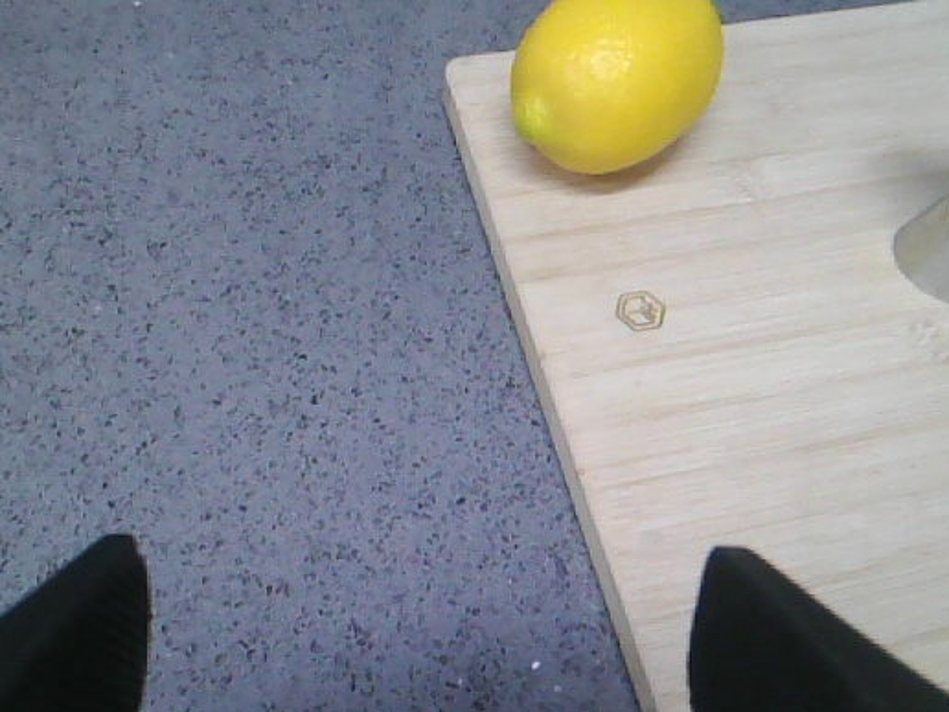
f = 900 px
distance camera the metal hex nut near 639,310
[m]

Around 0.313 m.

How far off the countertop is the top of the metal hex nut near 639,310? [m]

It reaches 0.019 m.

